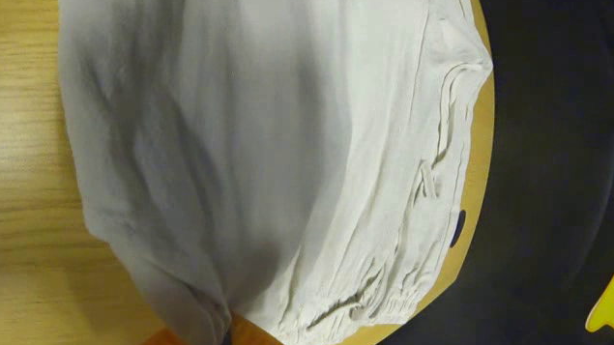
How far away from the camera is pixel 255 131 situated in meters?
0.125

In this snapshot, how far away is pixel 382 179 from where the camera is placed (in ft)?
0.653

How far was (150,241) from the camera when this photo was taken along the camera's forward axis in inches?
3.85

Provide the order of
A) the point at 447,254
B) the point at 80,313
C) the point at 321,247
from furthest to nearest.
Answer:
the point at 447,254 > the point at 321,247 > the point at 80,313

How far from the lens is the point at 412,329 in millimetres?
446

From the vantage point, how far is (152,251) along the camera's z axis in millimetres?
98

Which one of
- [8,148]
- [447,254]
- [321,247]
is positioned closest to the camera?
[8,148]

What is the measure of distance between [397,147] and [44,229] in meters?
0.205

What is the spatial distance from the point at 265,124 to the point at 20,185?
0.099 metres

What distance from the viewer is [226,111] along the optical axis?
114 millimetres

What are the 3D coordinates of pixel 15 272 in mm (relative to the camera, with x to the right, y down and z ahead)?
(-100, 43, 69)

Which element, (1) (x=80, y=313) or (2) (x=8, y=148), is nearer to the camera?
(2) (x=8, y=148)

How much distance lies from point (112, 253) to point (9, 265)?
0.042 metres

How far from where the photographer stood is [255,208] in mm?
131

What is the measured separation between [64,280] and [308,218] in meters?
0.116

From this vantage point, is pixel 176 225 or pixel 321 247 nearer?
pixel 176 225

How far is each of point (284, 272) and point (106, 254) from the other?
0.286 feet

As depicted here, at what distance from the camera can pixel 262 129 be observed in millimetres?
127

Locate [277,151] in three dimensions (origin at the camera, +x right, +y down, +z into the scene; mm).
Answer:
(-12, -10, 134)

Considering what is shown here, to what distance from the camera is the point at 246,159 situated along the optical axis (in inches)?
4.86

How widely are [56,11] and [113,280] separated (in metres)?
0.121

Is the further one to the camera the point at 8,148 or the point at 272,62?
the point at 272,62

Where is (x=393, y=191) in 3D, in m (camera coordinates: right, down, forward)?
(0.061, 0.014, 0.211)
